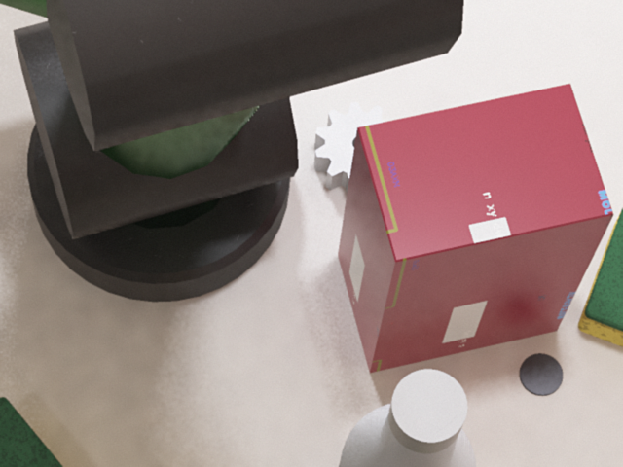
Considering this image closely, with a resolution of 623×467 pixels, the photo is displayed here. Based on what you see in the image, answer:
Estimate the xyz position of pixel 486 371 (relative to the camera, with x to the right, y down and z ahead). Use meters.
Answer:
(0.091, 0.072, 1.011)

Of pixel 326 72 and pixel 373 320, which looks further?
pixel 373 320

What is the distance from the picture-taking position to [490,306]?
37.54 inches

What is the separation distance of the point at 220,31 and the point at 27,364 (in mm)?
487

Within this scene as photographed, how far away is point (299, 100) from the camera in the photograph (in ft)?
3.497

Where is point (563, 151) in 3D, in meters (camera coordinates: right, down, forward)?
(0.115, -0.038, 0.882)

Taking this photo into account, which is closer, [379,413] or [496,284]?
[379,413]

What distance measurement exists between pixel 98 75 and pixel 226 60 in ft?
0.123

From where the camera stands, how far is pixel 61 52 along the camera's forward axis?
60.5cm

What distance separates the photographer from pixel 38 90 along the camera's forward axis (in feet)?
2.937

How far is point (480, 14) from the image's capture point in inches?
42.96

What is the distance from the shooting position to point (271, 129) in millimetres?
918

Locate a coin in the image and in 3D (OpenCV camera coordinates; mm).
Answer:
(541, 375), at (120, 74, 1010)

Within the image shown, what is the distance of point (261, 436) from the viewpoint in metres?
0.993

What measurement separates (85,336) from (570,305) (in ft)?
0.844

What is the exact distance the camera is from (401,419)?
759mm
